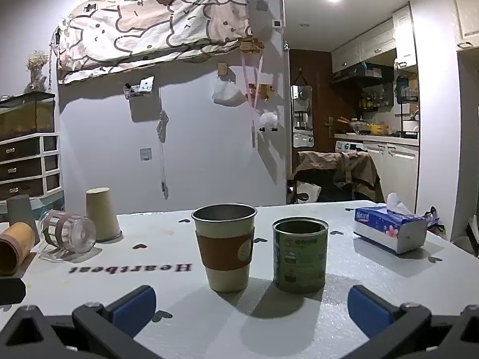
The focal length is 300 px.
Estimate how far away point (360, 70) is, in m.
2.631
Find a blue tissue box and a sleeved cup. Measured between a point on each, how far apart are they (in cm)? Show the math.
Blue tissue box: at (392, 230), depth ≈ 45.3 cm
Sleeved cup: at (225, 246), depth ≈ 35.4 cm
Offset across the image ≈ 26.2 cm
Depth offset = 45.3 − 35.4 = 9.9 cm
Total distance = √(offset across the image² + depth offset²) = √(26.2² + 9.9²) = 28.0 cm
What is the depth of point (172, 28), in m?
1.116
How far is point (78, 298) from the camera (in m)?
0.349
